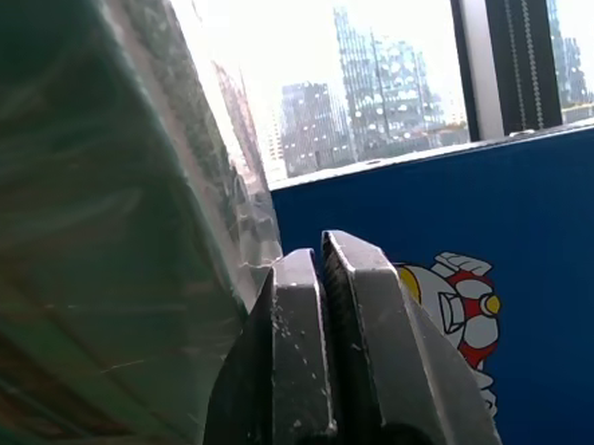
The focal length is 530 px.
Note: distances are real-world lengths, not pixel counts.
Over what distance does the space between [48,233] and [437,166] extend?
169mm

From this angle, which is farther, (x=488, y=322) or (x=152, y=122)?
(x=488, y=322)

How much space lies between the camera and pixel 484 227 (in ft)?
0.727

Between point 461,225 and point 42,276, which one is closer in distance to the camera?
point 42,276

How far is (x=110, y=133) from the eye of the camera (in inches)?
2.84

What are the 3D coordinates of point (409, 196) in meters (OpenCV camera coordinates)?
(0.046, -0.011, 0.220)

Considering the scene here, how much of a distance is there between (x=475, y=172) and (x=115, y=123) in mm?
176

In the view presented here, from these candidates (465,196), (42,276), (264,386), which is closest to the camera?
(264,386)

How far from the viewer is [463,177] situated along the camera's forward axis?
219 mm

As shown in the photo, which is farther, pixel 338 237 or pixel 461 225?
pixel 461 225

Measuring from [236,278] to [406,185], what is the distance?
0.141 m

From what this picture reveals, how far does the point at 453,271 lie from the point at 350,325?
6.48 inches

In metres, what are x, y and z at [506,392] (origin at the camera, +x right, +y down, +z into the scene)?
(0.091, 0.074, 0.232)

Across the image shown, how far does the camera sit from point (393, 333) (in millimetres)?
68

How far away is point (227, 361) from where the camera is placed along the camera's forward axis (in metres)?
0.069

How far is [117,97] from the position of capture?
0.070 m

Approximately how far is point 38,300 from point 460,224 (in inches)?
6.86

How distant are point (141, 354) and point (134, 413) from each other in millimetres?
28

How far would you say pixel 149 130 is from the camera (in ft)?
0.238

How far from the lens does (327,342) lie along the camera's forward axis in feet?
0.238

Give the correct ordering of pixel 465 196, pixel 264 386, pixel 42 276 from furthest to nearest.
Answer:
pixel 465 196 > pixel 42 276 > pixel 264 386

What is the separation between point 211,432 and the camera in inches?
2.43

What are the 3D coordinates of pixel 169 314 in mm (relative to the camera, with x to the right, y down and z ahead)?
(-23, 16, 93)
